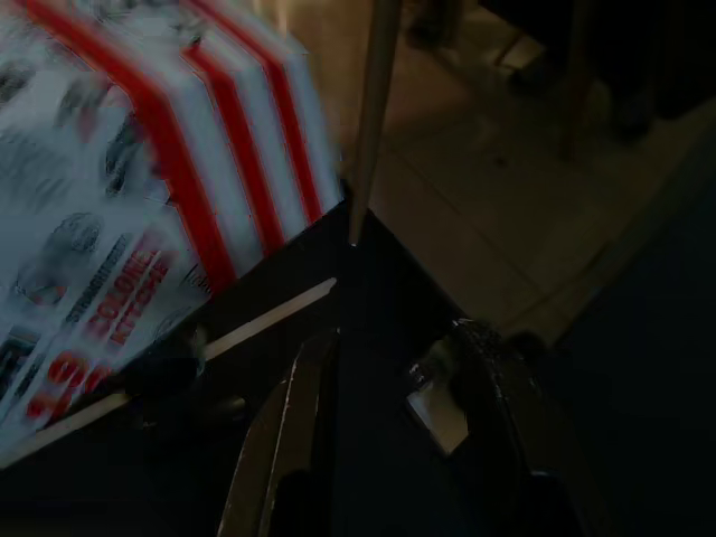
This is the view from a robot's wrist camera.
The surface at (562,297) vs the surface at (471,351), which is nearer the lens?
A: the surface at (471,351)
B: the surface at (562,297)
A
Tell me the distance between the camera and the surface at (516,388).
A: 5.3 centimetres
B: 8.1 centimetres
B
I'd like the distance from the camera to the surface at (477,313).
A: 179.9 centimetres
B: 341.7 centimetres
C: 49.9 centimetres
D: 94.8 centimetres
D
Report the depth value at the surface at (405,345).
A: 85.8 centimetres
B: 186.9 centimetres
A
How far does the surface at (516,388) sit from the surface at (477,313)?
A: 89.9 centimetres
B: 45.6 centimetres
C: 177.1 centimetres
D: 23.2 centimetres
A
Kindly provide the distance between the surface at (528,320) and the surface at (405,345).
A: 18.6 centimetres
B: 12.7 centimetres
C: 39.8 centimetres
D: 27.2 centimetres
D
